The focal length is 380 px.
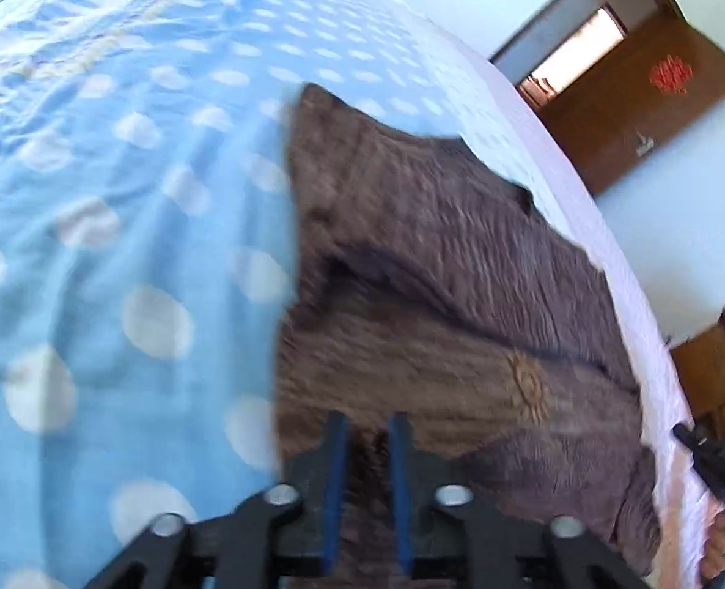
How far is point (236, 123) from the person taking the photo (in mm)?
215

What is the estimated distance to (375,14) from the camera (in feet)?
1.966

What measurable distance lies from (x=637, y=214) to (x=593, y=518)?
2402 millimetres

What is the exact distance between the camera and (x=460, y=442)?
0.169 meters

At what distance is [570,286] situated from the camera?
1.126ft

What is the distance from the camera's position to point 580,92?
7.319ft

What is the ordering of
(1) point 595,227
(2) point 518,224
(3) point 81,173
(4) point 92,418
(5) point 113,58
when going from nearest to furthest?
1. (4) point 92,418
2. (3) point 81,173
3. (5) point 113,58
4. (2) point 518,224
5. (1) point 595,227

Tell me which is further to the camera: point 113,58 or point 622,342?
point 622,342

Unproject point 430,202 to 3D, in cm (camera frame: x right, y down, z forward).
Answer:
(4.9, -6.6, 26.1)

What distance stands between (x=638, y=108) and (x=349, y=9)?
2397mm

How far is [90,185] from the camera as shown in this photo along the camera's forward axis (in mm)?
133

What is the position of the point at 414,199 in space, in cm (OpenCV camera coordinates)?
(3.6, -6.6, 25.0)

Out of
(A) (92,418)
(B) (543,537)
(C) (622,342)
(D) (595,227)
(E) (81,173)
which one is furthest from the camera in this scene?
(D) (595,227)

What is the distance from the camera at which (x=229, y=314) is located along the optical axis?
0.478 feet

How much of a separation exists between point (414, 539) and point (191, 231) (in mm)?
150

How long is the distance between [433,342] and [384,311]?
0.032 m

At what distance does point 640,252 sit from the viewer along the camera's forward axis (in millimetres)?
1833

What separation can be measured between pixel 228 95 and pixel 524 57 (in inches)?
176.28

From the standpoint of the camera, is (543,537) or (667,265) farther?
(667,265)

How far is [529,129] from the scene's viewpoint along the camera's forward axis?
74.4 cm

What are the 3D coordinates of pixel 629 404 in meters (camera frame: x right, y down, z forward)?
(0.293, 0.113, 0.319)

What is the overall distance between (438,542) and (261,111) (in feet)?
0.874

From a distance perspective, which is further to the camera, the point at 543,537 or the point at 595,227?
the point at 595,227
